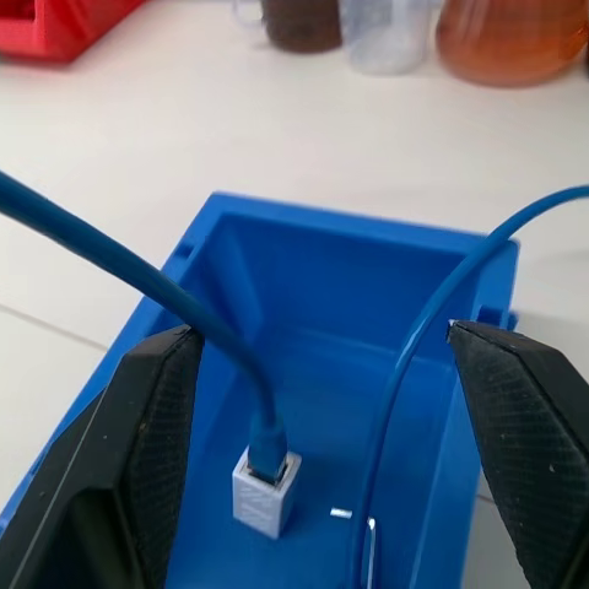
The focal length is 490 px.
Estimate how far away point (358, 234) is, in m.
0.17
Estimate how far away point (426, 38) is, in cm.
36.2
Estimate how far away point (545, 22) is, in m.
0.31
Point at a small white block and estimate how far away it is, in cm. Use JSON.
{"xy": [263, 503], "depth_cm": 17.0}
